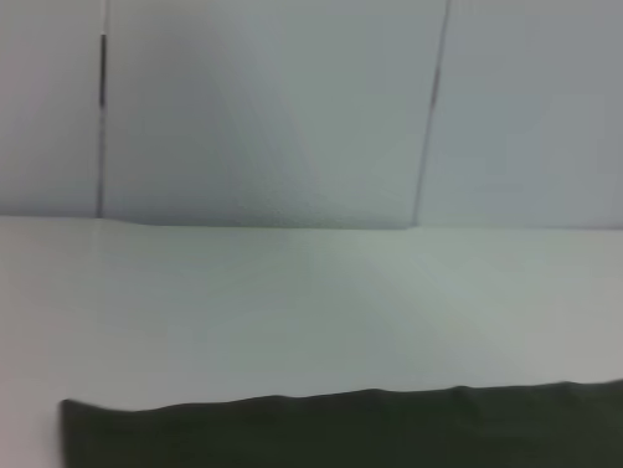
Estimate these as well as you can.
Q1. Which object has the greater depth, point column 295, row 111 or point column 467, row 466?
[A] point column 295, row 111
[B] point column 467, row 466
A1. A

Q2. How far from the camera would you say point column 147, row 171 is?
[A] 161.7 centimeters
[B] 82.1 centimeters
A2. B

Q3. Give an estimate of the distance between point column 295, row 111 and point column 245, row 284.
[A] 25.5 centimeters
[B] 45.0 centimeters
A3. A

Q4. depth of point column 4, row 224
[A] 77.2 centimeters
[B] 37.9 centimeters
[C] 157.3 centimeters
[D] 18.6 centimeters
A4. A

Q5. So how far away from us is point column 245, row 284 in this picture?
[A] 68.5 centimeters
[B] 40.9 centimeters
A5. A

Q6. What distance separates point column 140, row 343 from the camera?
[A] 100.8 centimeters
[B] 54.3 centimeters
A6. B

